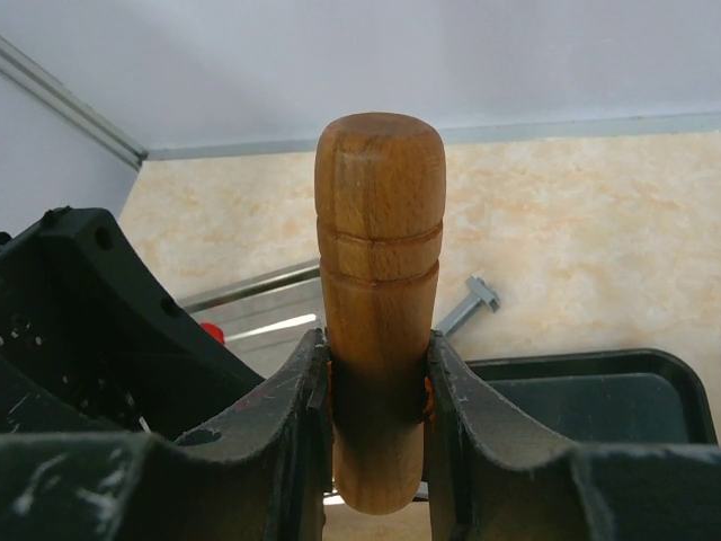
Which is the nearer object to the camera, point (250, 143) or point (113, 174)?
point (250, 143)

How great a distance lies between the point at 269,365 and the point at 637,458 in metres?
0.537

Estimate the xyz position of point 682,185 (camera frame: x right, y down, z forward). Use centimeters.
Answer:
(30.5, -8.1, 43.9)

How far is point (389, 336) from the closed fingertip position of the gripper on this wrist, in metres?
0.037

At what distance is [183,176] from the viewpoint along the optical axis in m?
0.759

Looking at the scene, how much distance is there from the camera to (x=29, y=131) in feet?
2.349

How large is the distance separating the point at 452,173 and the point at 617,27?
214 millimetres

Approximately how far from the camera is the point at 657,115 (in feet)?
1.560

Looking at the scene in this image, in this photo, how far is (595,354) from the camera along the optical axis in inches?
15.36

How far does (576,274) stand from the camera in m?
0.447

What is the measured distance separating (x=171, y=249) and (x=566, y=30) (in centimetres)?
55.7

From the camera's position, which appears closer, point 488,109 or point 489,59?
point 489,59

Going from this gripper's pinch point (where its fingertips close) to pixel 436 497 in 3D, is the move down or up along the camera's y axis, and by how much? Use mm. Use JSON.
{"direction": "down", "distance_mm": 23}

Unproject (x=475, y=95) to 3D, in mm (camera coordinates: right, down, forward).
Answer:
(128, -193, 529)

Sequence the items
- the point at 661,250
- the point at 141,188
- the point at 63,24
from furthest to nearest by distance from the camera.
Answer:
the point at 141,188 > the point at 63,24 > the point at 661,250

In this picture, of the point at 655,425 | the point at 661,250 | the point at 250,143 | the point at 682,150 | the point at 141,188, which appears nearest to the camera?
the point at 655,425

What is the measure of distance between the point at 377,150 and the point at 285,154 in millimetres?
615

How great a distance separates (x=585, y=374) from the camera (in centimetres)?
40.6

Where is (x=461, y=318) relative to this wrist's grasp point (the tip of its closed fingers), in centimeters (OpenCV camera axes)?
(8.9, 2.4, 30.5)

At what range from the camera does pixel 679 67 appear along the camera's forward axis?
426mm

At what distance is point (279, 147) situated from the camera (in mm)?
694

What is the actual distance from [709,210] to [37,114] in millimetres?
852

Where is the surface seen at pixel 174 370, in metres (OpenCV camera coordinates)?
(-0.066, 0.036, 0.178)

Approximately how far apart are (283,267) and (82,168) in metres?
0.417

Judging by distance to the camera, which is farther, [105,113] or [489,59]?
[105,113]

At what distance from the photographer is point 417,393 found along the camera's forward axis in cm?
12.5

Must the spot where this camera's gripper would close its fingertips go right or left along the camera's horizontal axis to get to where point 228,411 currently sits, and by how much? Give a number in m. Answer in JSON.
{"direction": "left", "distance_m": 0.030}
